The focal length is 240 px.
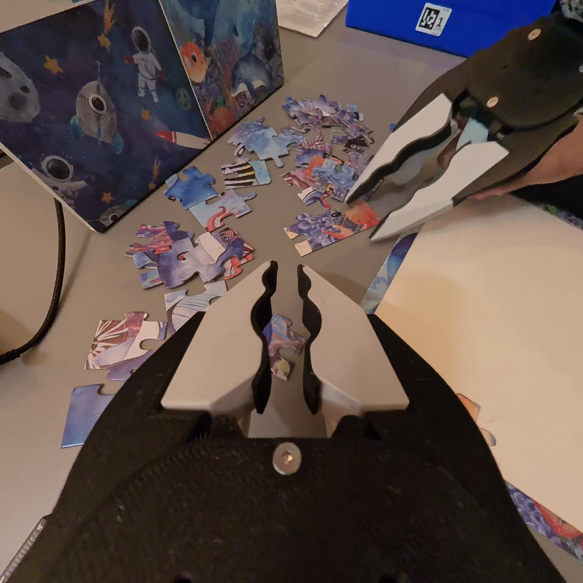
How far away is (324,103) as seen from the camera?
0.311 metres

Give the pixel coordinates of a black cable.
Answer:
[61,253]

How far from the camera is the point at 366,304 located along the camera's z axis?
20.2 centimetres

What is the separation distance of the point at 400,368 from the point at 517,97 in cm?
20.6

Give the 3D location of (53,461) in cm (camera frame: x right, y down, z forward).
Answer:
(-13.8, 9.9, 14.2)

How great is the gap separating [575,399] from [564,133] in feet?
0.615

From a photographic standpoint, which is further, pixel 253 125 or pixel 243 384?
pixel 253 125

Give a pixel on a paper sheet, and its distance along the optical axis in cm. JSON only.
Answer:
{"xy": [309, 15], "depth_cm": 41.3}

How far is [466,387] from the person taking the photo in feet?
0.594

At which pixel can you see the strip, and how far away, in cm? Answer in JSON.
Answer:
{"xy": [331, 227], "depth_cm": 23.3}

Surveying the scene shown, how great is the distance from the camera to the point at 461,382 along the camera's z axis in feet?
0.598

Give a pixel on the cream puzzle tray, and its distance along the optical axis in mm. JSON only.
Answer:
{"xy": [473, 299], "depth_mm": 213}

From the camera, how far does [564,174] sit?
0.629 ft

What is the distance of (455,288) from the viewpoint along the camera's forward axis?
0.217 meters

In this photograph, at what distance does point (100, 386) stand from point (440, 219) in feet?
1.053

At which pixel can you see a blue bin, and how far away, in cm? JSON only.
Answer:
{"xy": [394, 18], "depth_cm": 39.1}

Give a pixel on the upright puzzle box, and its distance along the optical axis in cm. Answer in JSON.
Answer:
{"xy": [94, 110], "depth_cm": 17.3}

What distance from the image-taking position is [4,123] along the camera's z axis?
0.141 m

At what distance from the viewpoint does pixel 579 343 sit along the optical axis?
20.5cm

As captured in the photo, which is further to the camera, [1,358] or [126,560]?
[1,358]

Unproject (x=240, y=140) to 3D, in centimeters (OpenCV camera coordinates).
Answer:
(-5.7, -16.6, 27.0)

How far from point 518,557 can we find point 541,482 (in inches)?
7.47

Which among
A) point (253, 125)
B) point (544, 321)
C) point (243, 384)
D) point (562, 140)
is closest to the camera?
point (243, 384)
